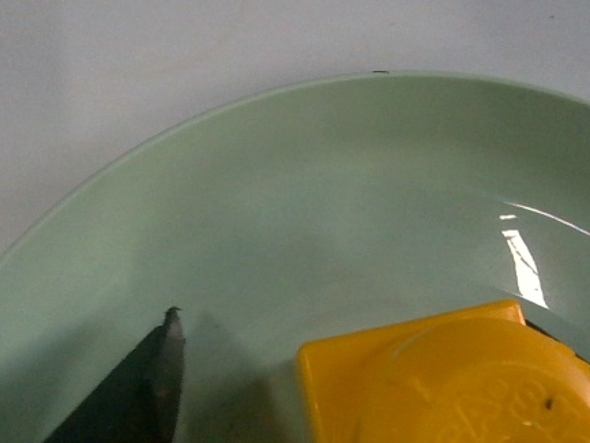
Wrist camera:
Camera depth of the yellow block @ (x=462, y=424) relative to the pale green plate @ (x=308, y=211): closer.
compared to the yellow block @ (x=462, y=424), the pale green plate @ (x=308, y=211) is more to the left in this shot.
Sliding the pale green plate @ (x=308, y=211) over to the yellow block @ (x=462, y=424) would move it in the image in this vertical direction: down.
